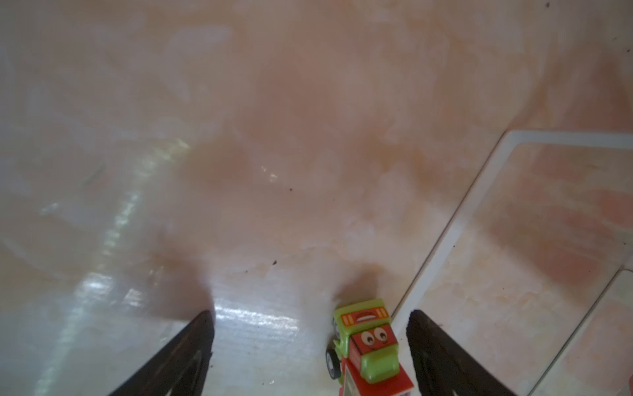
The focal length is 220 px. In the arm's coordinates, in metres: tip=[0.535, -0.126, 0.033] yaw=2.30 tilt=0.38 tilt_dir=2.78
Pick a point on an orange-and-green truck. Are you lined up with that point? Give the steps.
Orange-and-green truck: at (361, 359)
Where the gripper would land: (297, 292)
Error right in the image ≈ 0.022 m
Error up in the image ≈ -0.020 m
Image right, in the arm's axes = (cos(yaw), sin(yaw)) = (cos(2.30), sin(2.30)) = (-0.666, 0.746)
Image up, in the arm's axes = (-sin(yaw), cos(yaw)) = (-0.746, -0.666)
Move = error right × image right + error up × image up = 0.022 × (-0.666, 0.746) + (-0.020) × (-0.746, -0.666) = (0.000, 0.030) m
New position = tip + move = (0.535, -0.126) + (0.000, 0.030) = (0.535, -0.096) m
Distance to move = √(0.000² + 0.030²) = 0.030 m
Lined up (within 0.02 m)? 0.030 ≥ 0.02, so no
